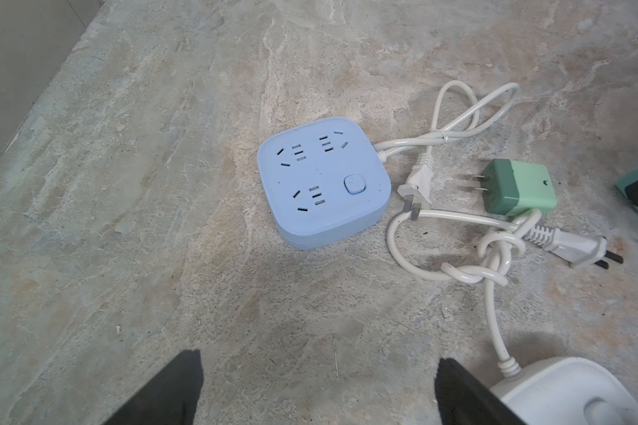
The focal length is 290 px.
Looking through the camera, the blue square socket box is about 0.229m away.
In reality, the blue square socket box is 0.097m wide.
